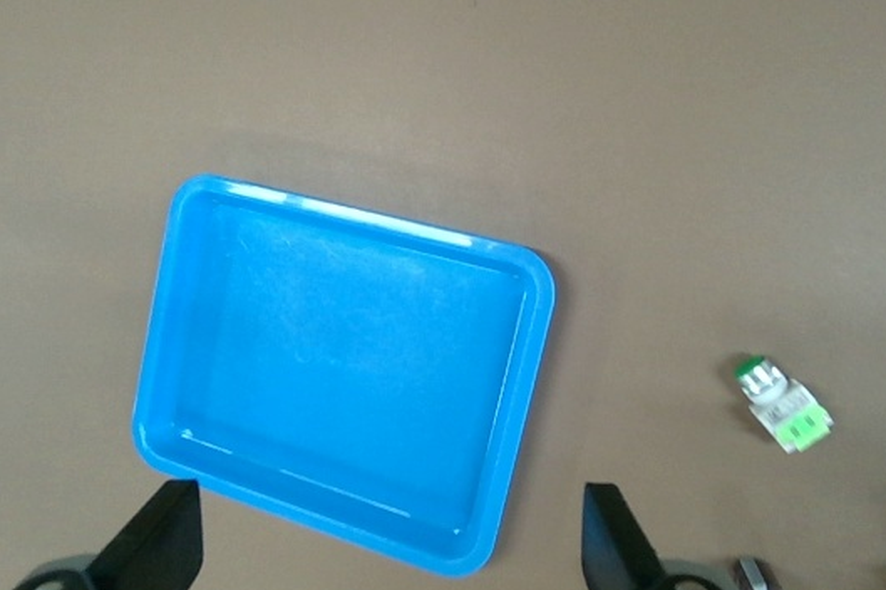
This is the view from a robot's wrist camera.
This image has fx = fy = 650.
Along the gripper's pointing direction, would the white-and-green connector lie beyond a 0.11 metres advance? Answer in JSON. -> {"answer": true}
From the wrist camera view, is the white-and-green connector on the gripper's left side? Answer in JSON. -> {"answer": false}
